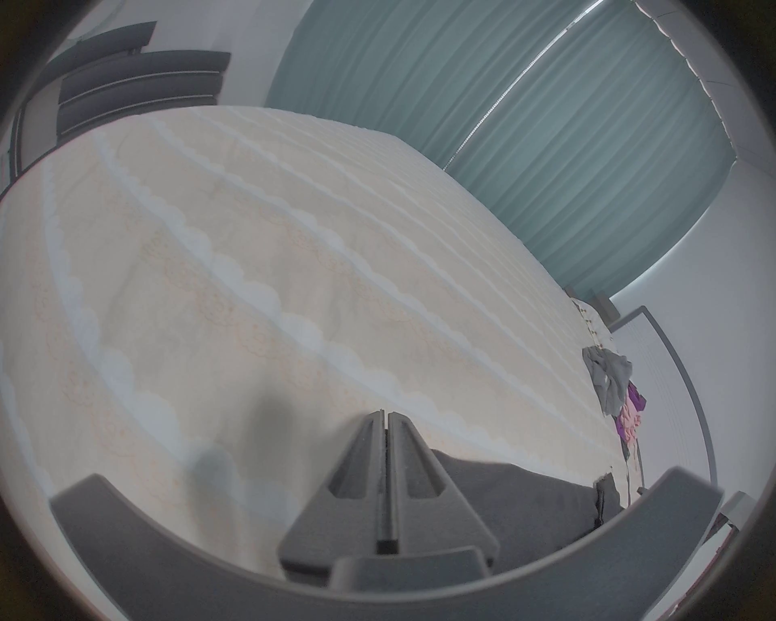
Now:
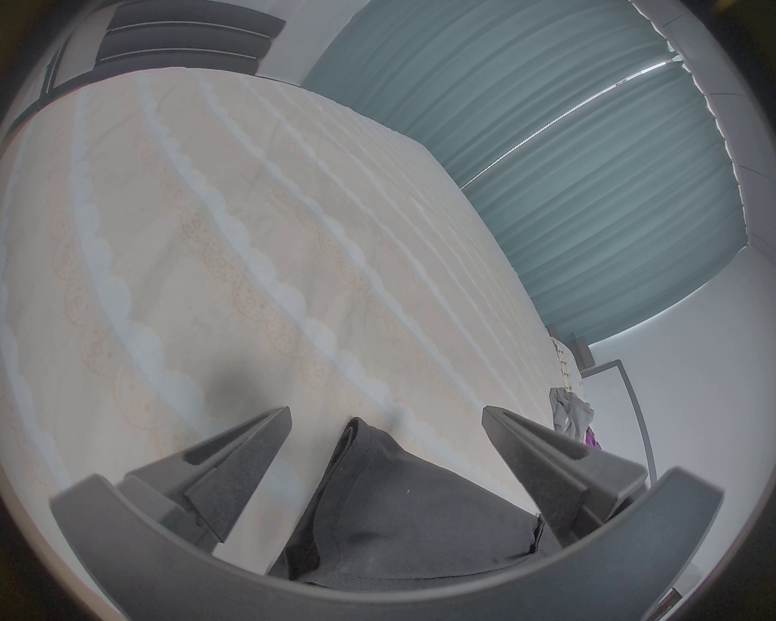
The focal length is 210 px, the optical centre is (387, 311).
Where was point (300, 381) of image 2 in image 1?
[283, 385]
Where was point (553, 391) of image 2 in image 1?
[585, 351]
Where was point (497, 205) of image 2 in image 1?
[486, 175]
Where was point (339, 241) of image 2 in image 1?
[313, 231]
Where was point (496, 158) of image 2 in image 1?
[471, 130]
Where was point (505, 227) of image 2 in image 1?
[498, 197]
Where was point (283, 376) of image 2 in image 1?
[261, 381]
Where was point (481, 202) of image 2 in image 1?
[469, 176]
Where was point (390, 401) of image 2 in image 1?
[400, 392]
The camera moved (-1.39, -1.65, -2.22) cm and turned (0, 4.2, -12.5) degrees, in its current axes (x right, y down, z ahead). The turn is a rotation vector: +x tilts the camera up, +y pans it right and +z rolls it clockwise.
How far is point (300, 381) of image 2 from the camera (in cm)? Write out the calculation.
In image 1: (283, 385)
Lens distortion: too large to triangulate
Depth ≈ 10.8 cm
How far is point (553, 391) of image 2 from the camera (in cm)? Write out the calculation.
In image 1: (585, 351)
Lens distortion: too large to triangulate
Depth ≈ 56.1 cm
